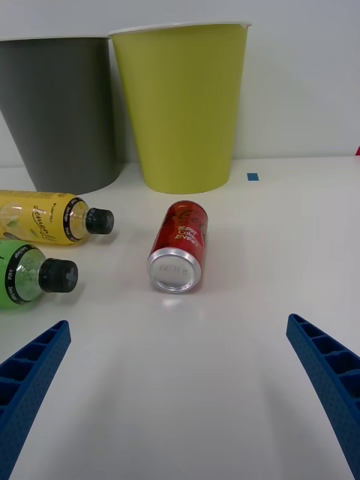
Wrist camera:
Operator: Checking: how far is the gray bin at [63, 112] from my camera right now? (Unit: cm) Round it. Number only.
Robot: 43
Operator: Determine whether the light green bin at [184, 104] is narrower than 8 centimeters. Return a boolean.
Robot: False
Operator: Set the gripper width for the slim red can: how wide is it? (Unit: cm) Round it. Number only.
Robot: 5
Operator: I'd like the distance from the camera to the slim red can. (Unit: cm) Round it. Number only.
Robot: 27
